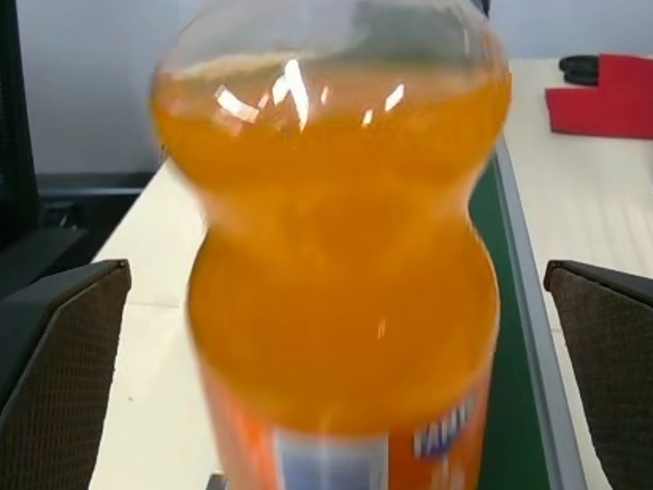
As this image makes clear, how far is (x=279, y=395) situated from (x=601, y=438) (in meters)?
0.053

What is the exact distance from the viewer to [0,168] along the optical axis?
2.523ft

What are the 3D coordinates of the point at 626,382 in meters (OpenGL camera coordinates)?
(0.038, -0.018, -0.083)

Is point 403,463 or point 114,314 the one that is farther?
point 403,463

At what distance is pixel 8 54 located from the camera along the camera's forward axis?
0.686 meters

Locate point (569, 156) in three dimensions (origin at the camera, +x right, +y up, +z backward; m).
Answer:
(0.172, 0.063, -0.455)

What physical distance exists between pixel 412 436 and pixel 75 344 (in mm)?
67

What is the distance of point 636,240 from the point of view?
14.74 inches

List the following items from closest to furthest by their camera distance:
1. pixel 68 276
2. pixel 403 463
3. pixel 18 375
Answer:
pixel 18 375
pixel 68 276
pixel 403 463

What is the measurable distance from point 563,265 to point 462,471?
57 millimetres

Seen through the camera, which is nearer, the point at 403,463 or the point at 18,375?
the point at 18,375

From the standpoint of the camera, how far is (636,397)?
0.081 meters

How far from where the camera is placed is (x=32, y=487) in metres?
0.063

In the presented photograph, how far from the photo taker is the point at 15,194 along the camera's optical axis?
771mm

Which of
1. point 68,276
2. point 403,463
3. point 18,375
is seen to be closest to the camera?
point 18,375

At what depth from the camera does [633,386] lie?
0.268ft

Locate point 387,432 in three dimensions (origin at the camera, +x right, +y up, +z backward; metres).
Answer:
(0.011, -0.034, -0.115)

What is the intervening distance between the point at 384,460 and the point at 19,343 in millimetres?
74

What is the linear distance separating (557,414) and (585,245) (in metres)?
0.217

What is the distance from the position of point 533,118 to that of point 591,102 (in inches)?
1.94

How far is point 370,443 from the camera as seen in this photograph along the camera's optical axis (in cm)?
11.5

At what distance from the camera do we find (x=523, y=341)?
7.98 inches
